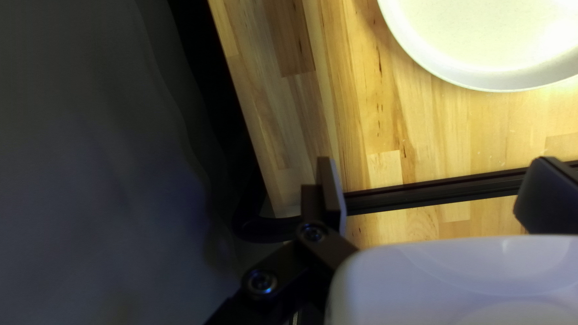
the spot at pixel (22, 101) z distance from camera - 25.0 centimeters
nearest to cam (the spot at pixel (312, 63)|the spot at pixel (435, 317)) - the spot at pixel (435, 317)
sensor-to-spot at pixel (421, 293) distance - 6.7 centimeters
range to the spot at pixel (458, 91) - 32.5 centimeters
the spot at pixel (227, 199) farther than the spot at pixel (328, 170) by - 37.7 centimeters
